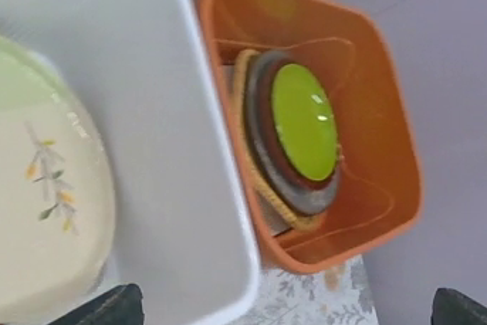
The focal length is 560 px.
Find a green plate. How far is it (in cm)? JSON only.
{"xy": [304, 114], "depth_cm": 70.3}
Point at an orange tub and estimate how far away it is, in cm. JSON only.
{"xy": [247, 12], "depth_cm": 57.0}
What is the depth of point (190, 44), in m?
0.425
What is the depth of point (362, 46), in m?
0.739
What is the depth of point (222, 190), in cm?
43.2
